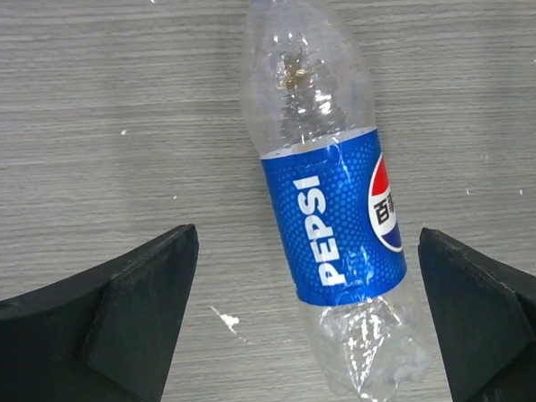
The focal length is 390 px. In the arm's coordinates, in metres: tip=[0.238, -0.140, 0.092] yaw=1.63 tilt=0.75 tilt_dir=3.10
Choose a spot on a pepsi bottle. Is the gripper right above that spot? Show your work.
Pepsi bottle: at (306, 80)
Going straight down, the gripper lands at: (300, 221)
Error right in the image ≈ 0.004 m
Error up in the image ≈ 0.064 m
Image right, in the arm's axes = (cos(yaw), sin(yaw)) = (cos(1.63), sin(1.63)) = (-0.059, 0.998)
Image up, in the arm's axes = (-sin(yaw), cos(yaw)) = (-0.998, -0.059)
Move = error right × image right + error up × image up = 0.004 × (-0.059, 0.998) + 0.064 × (-0.998, -0.059) = (-0.064, 0.000) m
Goal = tip + move = (0.238, -0.140) + (-0.064, 0.000) = (0.174, -0.140) m
Length of the move = √((-0.064)² + 0.000²) = 0.064 m
Lined up (within 0.02 m)? 0.064 ≥ 0.02, so no
